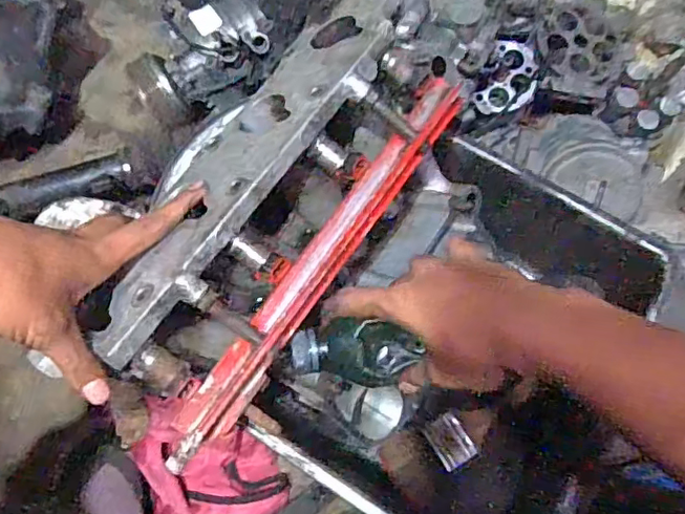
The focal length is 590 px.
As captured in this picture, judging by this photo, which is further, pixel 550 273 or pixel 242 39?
pixel 242 39

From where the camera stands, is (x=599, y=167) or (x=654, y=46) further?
(x=654, y=46)

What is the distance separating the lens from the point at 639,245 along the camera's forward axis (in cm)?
48.0

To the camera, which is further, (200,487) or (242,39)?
(242,39)

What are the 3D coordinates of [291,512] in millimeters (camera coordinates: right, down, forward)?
(-58, 290, 673)

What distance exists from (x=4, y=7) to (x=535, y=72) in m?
0.624

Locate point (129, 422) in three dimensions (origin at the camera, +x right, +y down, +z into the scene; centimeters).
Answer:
(-16.9, 13.1, 47.0)

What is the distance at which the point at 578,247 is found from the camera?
1.667ft

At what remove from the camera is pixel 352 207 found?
422mm

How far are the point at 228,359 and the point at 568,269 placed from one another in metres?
0.306

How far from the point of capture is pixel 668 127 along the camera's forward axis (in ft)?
2.515

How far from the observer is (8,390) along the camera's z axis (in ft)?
2.441

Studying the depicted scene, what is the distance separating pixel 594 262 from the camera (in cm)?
50.2

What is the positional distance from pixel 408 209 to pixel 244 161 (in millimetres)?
191

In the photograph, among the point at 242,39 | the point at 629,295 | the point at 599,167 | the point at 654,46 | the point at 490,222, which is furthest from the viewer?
the point at 654,46

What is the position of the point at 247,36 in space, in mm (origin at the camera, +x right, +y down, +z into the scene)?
(-115, -267, 715)

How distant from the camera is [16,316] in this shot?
12.46 inches

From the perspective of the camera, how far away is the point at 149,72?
75.7cm

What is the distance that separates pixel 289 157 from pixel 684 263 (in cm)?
58.7

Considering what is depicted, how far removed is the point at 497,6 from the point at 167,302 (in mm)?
394

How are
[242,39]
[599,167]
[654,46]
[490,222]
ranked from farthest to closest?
[654,46]
[242,39]
[599,167]
[490,222]

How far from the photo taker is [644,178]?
62.9 centimetres

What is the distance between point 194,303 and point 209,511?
0.388 m
